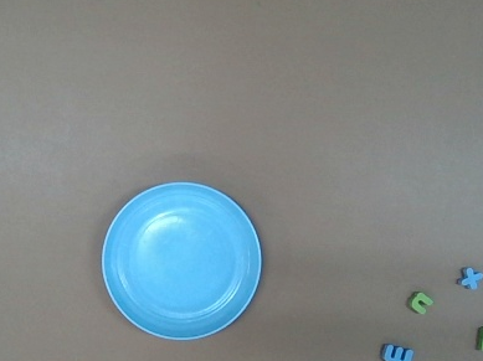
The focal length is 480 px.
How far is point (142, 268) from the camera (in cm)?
62.4
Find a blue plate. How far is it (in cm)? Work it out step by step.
Location: (181, 247)
Endpoints: (103, 261), (261, 261)
Size in the image = 261 - 103 = 158 px
Real size ≈ 19.9 cm
Depth = focal length × real size / size in the image = 480 × 19.9 / 158 = 60.5 cm
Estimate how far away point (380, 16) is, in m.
0.610
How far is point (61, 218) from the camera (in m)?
0.623
